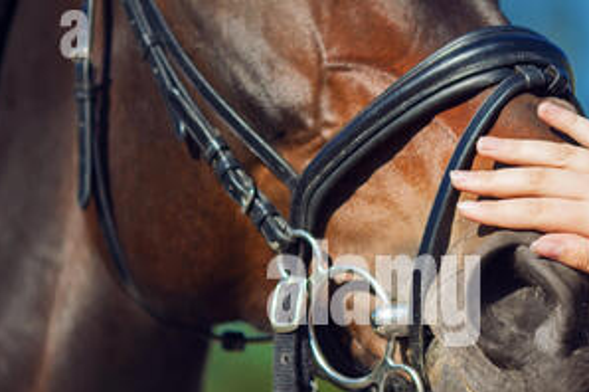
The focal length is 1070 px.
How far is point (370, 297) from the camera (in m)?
0.616
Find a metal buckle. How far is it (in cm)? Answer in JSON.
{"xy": [289, 303], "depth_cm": 64.5}
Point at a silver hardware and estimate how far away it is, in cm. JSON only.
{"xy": [380, 319], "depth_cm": 60.0}
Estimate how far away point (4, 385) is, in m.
0.784
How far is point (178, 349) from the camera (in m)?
0.802
